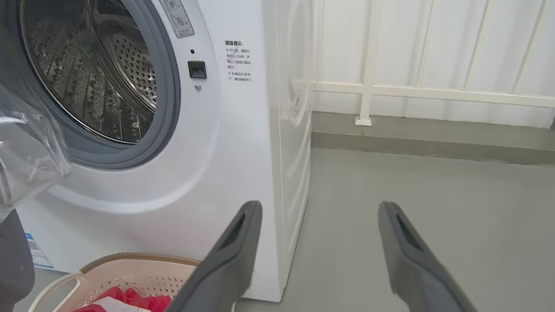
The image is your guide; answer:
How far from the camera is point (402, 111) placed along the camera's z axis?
139.8cm

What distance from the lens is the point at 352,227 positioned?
0.816 meters

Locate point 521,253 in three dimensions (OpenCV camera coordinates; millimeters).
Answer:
(635, 250, 678)

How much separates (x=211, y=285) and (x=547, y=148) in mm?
1471

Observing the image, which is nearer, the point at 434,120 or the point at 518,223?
the point at 518,223

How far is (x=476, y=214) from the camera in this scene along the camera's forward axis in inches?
33.02

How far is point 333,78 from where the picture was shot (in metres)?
1.371

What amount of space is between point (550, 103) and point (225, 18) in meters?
1.436

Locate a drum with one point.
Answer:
(89,60)

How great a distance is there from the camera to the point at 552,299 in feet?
1.784

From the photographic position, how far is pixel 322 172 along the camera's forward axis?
3.684 ft

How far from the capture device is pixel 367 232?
0.797m

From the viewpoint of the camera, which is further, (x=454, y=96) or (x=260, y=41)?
(x=454, y=96)

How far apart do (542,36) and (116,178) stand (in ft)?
5.118

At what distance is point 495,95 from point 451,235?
760 mm

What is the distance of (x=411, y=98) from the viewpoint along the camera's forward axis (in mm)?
1373

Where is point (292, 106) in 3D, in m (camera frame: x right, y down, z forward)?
(0.027, -0.089, 0.554)

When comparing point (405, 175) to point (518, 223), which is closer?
point (518, 223)
